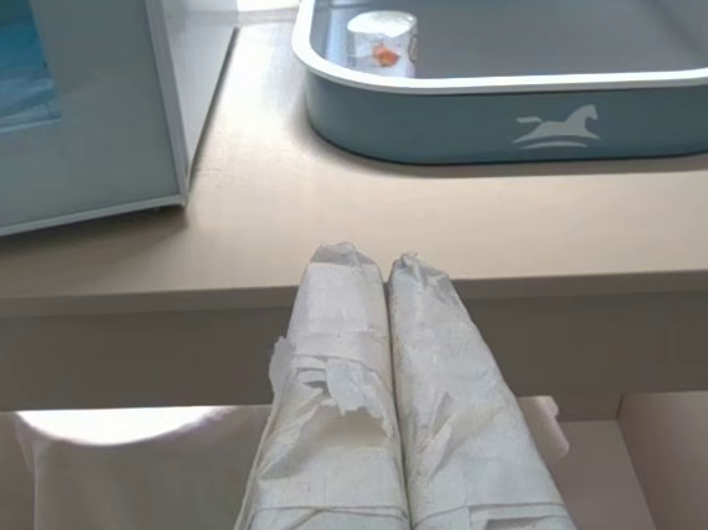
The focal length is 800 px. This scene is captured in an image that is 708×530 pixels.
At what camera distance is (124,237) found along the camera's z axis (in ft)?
1.647

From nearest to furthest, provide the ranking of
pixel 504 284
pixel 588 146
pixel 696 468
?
pixel 504 284
pixel 588 146
pixel 696 468

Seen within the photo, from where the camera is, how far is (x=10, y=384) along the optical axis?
1.643 feet

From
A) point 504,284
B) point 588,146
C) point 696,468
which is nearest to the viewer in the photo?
point 504,284

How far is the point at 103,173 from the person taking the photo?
49.1cm

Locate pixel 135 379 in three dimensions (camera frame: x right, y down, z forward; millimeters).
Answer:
(-138, 72, 498)

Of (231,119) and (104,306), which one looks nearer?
(104,306)

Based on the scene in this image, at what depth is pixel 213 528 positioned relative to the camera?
735 mm

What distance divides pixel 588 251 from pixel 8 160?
34.5cm

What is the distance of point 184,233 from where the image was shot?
0.505 meters

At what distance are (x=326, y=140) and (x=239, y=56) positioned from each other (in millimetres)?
188

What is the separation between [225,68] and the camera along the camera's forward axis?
0.718 m

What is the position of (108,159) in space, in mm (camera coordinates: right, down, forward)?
(-148, -63, 486)

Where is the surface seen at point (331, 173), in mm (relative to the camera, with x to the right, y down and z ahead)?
(-17, -61, 561)

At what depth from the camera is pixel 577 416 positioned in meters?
1.026

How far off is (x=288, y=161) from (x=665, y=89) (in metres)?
0.250

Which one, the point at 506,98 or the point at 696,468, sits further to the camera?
the point at 696,468

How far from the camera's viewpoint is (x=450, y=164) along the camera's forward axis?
0.565 meters

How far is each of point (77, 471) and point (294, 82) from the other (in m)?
0.392

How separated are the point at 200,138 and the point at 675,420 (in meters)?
0.567

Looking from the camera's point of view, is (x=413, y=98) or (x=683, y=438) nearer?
(x=413, y=98)

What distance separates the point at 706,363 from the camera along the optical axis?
19.82 inches

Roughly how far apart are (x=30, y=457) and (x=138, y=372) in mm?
318
